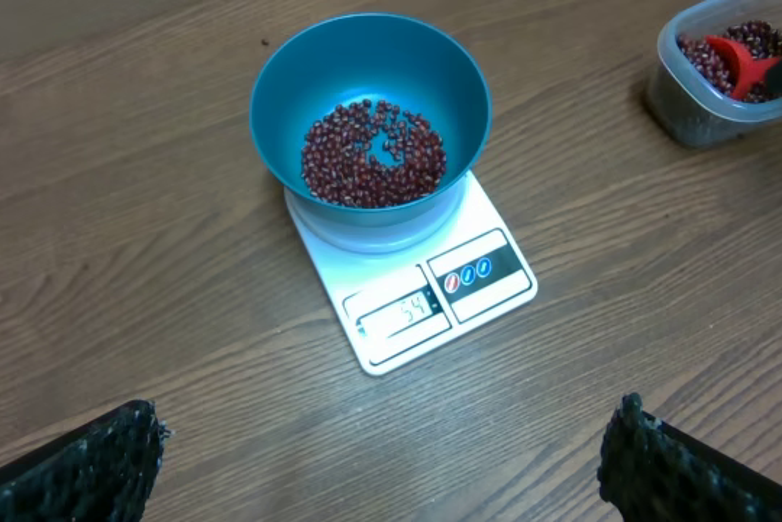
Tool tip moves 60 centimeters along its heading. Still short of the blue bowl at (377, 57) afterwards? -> no
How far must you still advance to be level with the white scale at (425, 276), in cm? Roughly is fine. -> Around 25 centimeters forward.
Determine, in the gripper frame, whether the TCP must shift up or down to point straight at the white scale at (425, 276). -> You'd move down.
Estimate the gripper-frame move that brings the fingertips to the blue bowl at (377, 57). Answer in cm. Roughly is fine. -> It's 1 centimeter left, 5 centimeters up and 34 centimeters forward in the gripper's frame.
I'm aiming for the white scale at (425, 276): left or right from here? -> right
